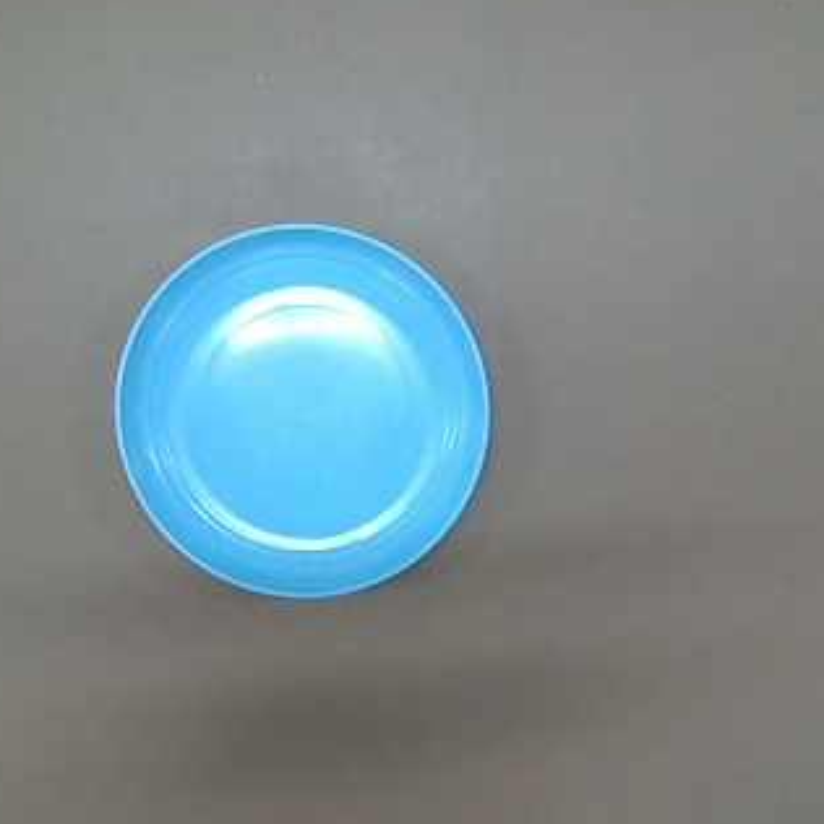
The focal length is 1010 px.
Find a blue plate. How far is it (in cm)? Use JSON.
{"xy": [301, 379], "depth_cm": 55.0}
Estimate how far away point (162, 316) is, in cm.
53.3
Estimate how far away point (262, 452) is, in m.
0.555
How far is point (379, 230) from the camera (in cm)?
54.2
